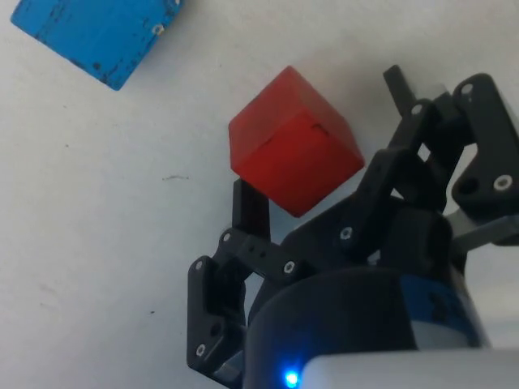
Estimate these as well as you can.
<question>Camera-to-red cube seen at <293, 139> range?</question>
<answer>Estimated at 235 millimeters.</answer>
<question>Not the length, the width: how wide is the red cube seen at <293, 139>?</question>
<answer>Best guess: 66 millimeters.</answer>
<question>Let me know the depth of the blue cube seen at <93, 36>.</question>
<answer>Roughly 199 millimeters from the viewpoint.</answer>
